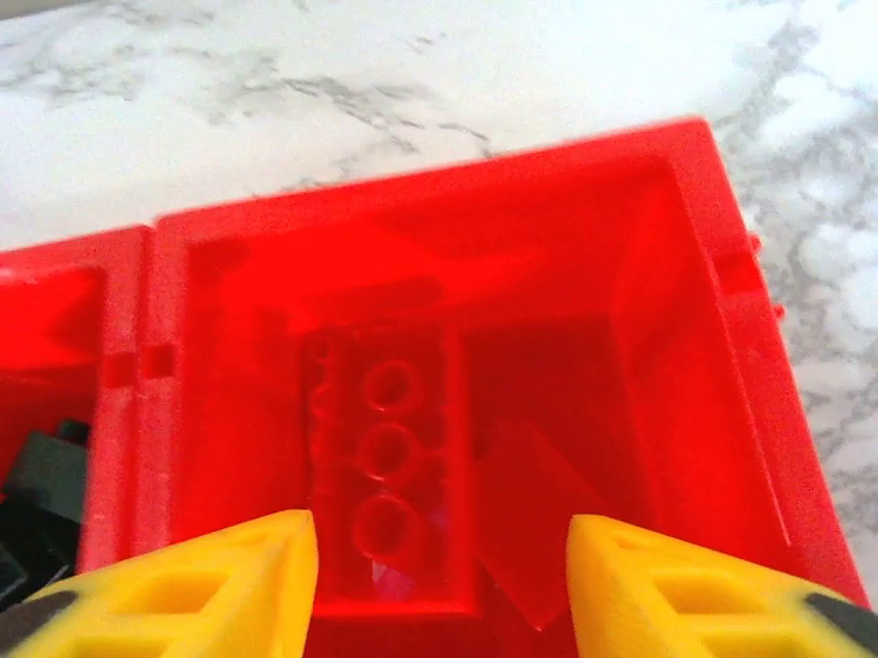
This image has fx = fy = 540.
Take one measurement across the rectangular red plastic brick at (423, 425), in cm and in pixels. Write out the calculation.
Physical span: about 11.7 cm
Endpoints: (135, 478), (785, 359)
Span in the image = sqrt((785 - 135)^2 + (478 - 359)^2) = 661 px
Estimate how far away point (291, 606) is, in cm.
8.0
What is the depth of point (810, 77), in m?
0.194
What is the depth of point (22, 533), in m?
0.149
